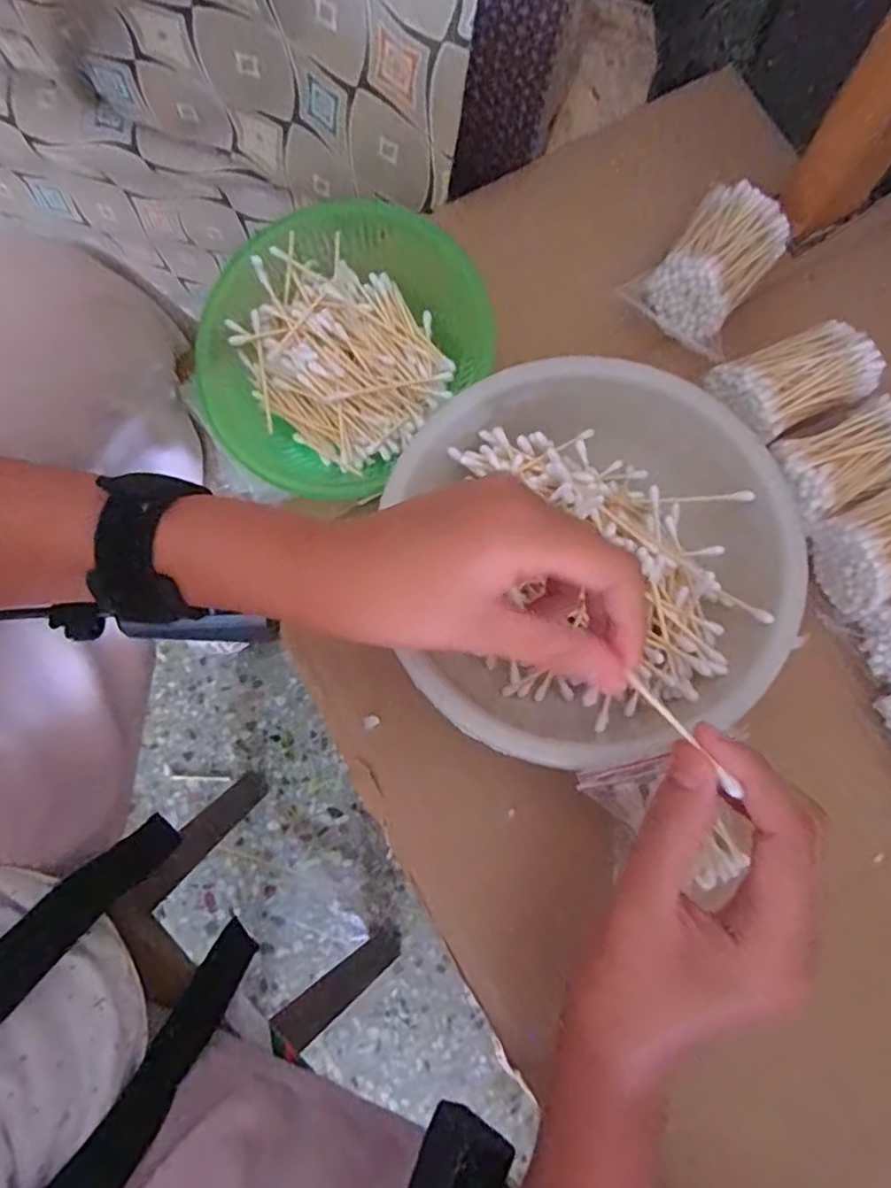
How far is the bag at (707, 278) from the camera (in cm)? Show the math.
Edge pixels: (765, 193), (665, 335)
True span ≈ 10.3 cm
Span in pixels = √((765 − 665)² + (335 − 193)²) = 174 px
Focal length ≈ 620 px
Depth = focal length × true span / span in pixels = 620 × 10.3 / 174 = 36.7 cm
